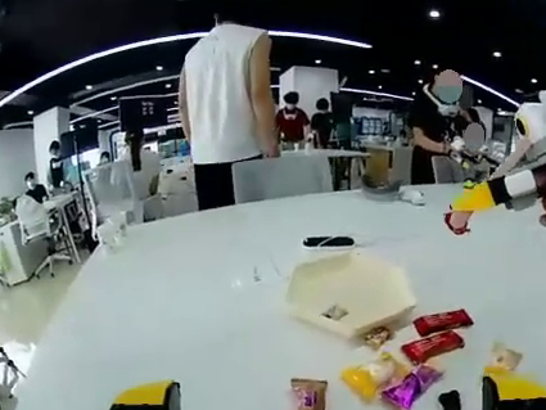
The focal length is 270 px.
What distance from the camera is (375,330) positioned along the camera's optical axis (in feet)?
1.07

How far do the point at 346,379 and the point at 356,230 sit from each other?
0.50 metres

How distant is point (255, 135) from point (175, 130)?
18.379ft

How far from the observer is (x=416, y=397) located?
0.21 meters

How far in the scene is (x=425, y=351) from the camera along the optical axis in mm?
266

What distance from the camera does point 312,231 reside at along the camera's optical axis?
73.3 cm

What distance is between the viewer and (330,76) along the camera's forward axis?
5706 mm

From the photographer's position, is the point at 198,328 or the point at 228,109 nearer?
the point at 198,328

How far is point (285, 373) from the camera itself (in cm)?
28.5

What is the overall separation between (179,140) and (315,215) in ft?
19.96

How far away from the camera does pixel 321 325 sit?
1.157ft

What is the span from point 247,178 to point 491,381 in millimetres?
1120

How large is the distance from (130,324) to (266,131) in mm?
1021

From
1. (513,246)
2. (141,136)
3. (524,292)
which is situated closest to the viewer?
(524,292)

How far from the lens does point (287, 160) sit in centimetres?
120.5

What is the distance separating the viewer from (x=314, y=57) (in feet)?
17.18

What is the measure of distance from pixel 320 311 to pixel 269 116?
1.02 m

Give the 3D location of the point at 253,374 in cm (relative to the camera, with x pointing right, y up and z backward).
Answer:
(-3.2, -20.4, -28.7)

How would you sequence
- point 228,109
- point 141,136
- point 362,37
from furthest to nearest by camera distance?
point 362,37
point 141,136
point 228,109

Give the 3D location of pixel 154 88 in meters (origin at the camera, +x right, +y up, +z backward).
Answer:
(-2.875, 2.829, -5.602)

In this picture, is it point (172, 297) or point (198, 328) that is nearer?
point (198, 328)

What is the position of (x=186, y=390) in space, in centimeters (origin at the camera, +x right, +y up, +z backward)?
(-11.9, -21.7, -26.7)

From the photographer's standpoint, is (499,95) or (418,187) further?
(499,95)
